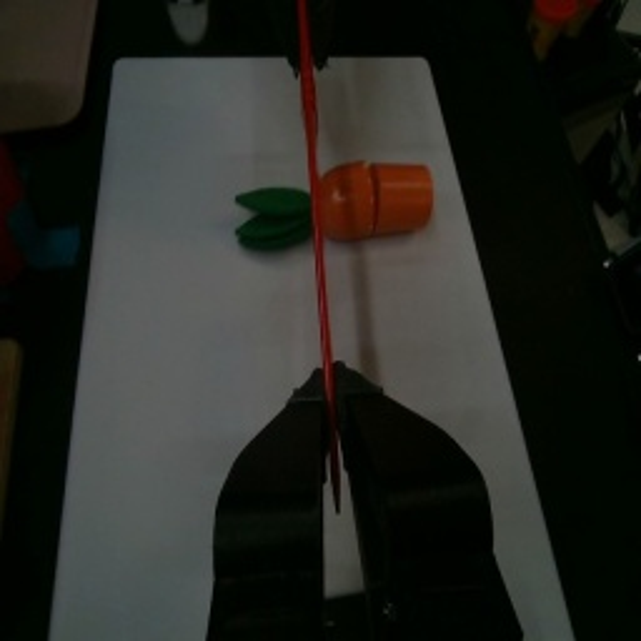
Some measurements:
Point (106, 249) sits 27.3 centimetres from the camera.
The estimated depth of the carrot at (371, 194) from the camera is 26.6 centimetres.
When point (562, 191) and the board at (176, 376) are compared by distance to the camera, the closer is the board at (176, 376).
